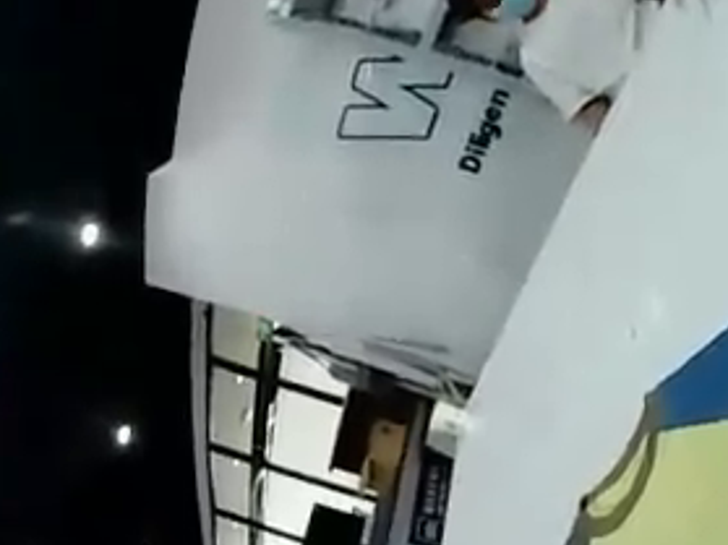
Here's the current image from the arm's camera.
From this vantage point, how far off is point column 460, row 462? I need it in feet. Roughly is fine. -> 4
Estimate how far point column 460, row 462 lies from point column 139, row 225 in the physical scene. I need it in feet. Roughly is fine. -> 9
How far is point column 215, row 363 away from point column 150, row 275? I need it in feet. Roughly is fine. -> 4
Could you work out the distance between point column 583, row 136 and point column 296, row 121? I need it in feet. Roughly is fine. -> 5
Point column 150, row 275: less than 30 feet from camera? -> yes
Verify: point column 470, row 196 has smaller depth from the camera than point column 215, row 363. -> yes
